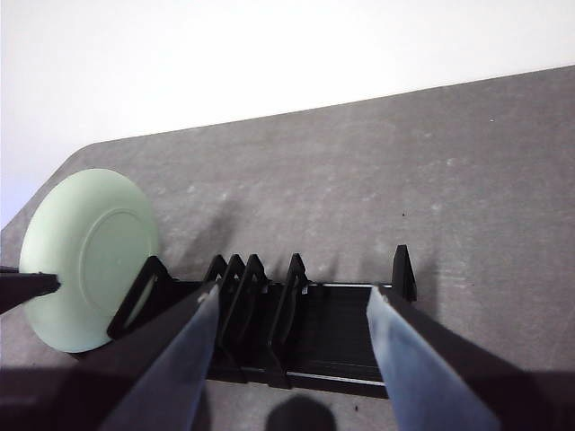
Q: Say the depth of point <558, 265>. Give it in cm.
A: ~40.1cm
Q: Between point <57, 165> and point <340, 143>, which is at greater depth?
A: point <57, 165>
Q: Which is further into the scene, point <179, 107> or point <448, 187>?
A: point <179, 107>
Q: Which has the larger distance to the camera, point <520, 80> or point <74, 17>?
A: point <74, 17>
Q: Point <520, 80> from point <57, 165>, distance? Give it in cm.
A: ~107.7cm
